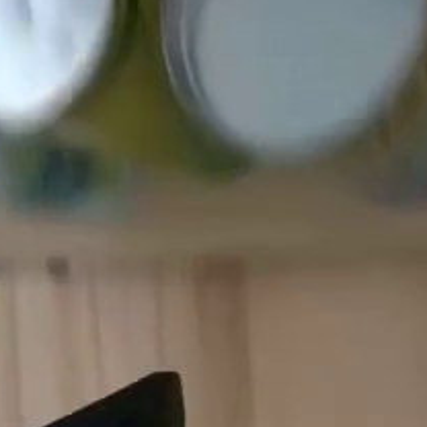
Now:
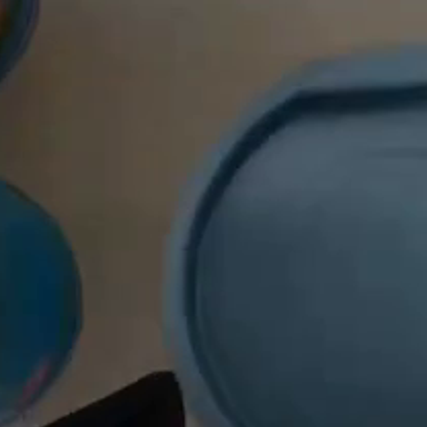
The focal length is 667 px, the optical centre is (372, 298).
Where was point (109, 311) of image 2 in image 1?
out of view
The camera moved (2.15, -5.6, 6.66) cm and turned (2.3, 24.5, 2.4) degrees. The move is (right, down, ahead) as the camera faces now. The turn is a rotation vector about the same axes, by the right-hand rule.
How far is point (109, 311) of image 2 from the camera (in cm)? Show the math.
Match in image 1: out of view, so can't triangulate
Estimated depth ≈ 18.1 cm
